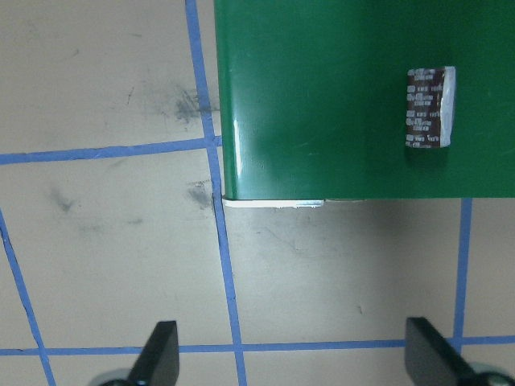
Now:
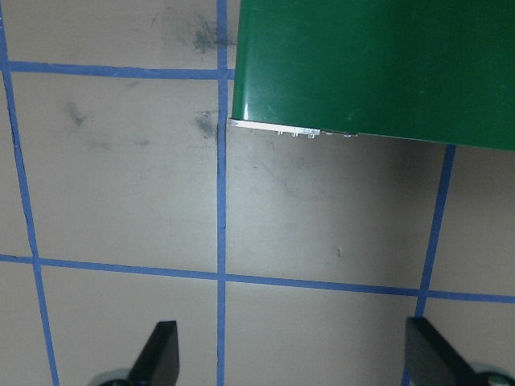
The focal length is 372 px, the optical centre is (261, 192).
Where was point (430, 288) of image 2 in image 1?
[464, 335]
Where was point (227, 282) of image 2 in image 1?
[245, 353]
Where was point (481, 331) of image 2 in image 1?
out of view
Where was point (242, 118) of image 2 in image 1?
[237, 198]
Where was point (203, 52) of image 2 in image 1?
[186, 122]
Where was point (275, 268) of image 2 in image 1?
[294, 332]
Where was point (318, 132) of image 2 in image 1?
[321, 203]
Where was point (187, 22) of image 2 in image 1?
[165, 94]
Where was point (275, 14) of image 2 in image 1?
[257, 87]
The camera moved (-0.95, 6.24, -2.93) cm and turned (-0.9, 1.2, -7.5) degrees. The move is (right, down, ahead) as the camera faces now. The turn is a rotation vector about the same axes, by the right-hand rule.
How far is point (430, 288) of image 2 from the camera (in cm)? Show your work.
Same point in image 1: (464, 335)
Lens distortion: small
Without the rotation = (464, 335) rotated by (0.9, -1.2, 7.5) degrees = (433, 351)
Shift in y = 351 - 288 = 63 px
Pixels from centre = 351 - 192 = 159 px
Depth = (focal length × move down - pixels from centre × move ahead) / shift = (372 × 6.24 - 159 × (-2.93)) / 63 = (2321.28 - (-465.87)) / 63 = 2787.15 / 63 = 44.2 cm
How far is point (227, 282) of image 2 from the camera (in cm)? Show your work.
Same point in image 1: (245, 353)
Lens distortion: small
Without the rotation = (245, 353) rotated by (0.9, -1.2, 7.5) degrees = (217, 342)
Shift in y = 342 - 282 = 60 px
Pixels from centre = 342 - 192 = 150 px
Depth = (focal length × move down - pixels from centre × move ahead) / shift = (372 × 6.24 - 150 × (-2.93)) / 60 = (2321.28 - (-439.5)) / 60 = 2760.78 / 60 = 46.0 cm
